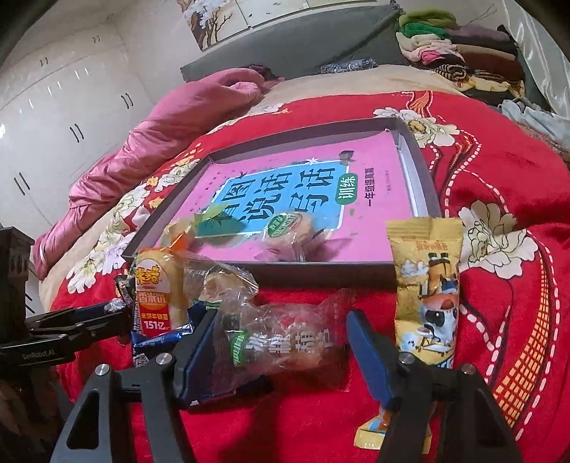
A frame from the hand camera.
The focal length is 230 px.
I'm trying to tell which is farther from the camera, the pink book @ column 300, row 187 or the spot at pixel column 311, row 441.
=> The pink book @ column 300, row 187.
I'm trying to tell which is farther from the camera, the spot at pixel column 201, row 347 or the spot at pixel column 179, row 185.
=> The spot at pixel column 179, row 185.
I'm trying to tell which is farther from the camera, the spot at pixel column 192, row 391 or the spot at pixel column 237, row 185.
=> The spot at pixel column 237, row 185.
